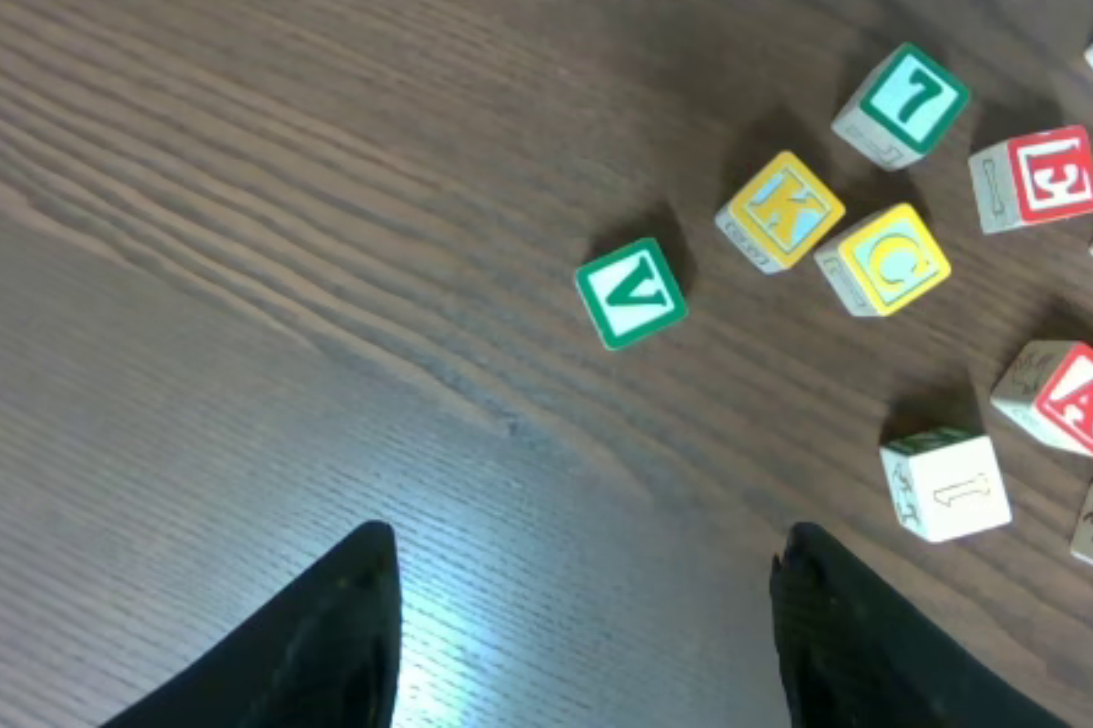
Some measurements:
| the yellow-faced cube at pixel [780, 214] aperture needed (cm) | 3.4 |
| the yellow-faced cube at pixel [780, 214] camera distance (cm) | 27.1 |
